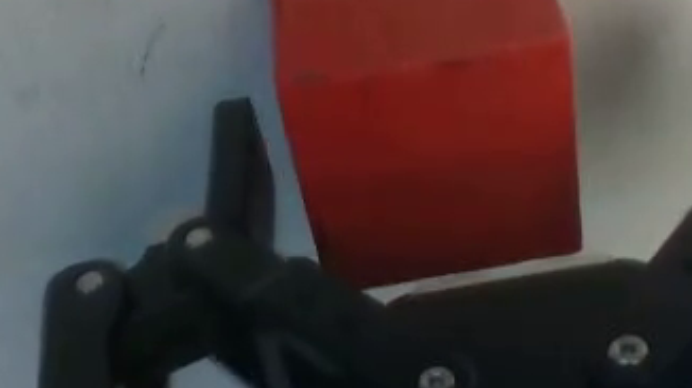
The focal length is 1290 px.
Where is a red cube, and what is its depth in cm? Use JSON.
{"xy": [419, 28], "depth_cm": 21.7}
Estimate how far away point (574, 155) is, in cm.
22.3
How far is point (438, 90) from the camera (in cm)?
21.3
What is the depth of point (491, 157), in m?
0.222
